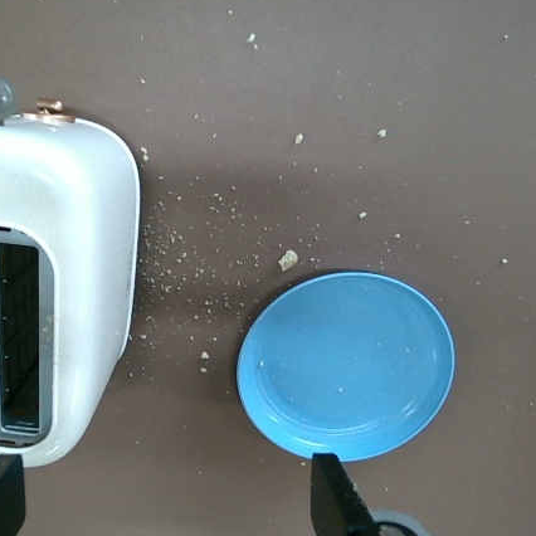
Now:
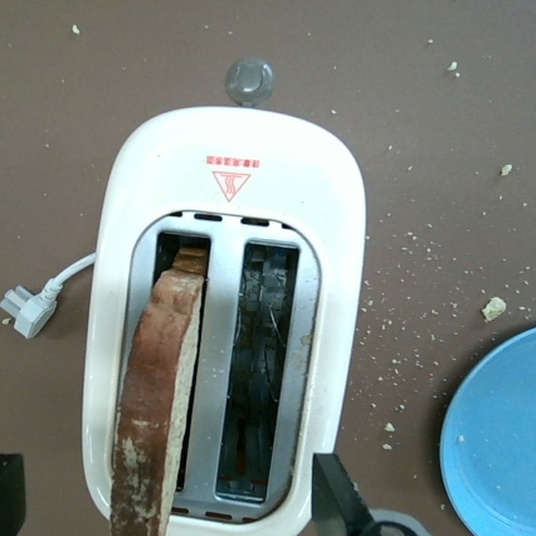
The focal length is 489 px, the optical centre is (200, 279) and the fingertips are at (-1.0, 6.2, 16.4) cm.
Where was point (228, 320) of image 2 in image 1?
out of view
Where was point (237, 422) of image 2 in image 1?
[25, 369]
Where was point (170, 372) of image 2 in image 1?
out of view
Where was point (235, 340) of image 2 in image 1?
[3, 315]
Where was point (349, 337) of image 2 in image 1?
[90, 313]
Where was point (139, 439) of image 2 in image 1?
out of view
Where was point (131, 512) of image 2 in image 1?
out of view
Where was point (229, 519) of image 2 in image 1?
[13, 444]
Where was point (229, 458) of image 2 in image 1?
[20, 397]
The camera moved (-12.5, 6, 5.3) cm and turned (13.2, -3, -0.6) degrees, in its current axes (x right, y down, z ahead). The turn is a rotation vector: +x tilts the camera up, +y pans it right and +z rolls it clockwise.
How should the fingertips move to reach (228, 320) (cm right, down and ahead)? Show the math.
Match in image 1: out of view, so can't triangulate
Estimated depth ~ 23.4 cm
Right of the camera = (x - centre x) * depth / focal length = (228 - 200) * 23.4 / 489 = 1.3 cm
Down from the camera = (y - centre y) * depth / focal length = (320 - 279) * 23.4 / 489 = 2.0 cm
Offset = (right, down, depth) - fingertips = (1.3, 2.0, 23.4) - (-1.0, 6.2, 16.4) = (2.3, -4.2, 7.0) cm
If I closed now, would that point be between the fingertips? no
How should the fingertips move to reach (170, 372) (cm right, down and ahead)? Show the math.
Match in image 1: out of view, so can't triangulate
Estimated depth ~ 16.7 cm
Right of the camera = (x - centre x) * depth / focal length = (170 - 200) * 16.7 / 489 = -1.0 cm
Down from the camera = (y - centre y) * depth / focal length = (372 - 279) * 16.7 / 489 = 3.2 cm
Offset = (right, down, depth) - fingertips = (-1.0, 3.2, 16.7) - (-1.0, 6.2, 16.4) = (0.0, -3.0, 0.3) cm
If I closed now, would that point be between the fingertips? no
